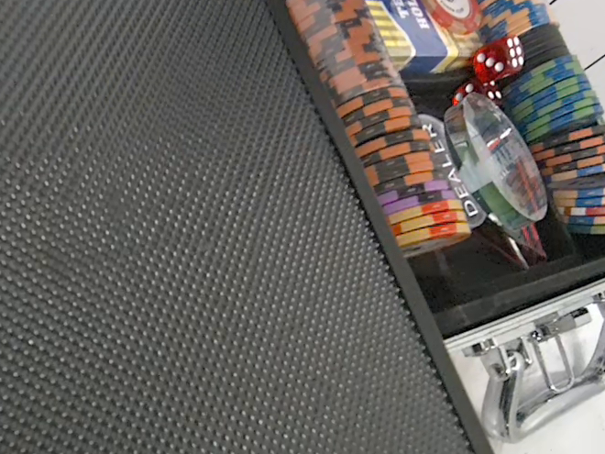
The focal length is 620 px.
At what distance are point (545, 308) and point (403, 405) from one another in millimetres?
141

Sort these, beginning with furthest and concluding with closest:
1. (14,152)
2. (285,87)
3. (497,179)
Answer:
(497,179)
(285,87)
(14,152)

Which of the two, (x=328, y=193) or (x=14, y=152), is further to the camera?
(x=328, y=193)

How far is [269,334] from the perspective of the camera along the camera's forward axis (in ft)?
0.445

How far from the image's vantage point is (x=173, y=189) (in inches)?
5.31

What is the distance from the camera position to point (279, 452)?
0.399 ft

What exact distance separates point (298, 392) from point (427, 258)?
14.8 centimetres

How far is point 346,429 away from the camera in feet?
0.453

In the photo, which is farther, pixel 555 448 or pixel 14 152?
pixel 555 448

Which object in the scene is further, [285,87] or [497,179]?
[497,179]

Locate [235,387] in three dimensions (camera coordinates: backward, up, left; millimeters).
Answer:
(-122, -30, 13)

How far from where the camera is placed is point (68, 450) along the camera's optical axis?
9.1 centimetres

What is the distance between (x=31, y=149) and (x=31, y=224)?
0.051 feet

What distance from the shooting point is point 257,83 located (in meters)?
0.171

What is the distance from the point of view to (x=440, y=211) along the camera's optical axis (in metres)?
0.234

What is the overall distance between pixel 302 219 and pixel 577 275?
0.569ft

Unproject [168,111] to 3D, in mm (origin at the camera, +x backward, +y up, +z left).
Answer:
(-144, 25, 31)

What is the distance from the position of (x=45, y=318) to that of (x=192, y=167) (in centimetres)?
5.4

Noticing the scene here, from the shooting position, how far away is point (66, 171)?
0.383ft

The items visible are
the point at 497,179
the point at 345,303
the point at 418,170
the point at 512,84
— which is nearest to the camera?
the point at 345,303

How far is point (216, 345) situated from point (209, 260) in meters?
0.019

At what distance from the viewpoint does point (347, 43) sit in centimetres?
24.3

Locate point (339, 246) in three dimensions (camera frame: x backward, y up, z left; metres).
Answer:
(-0.165, -0.005, -0.008)
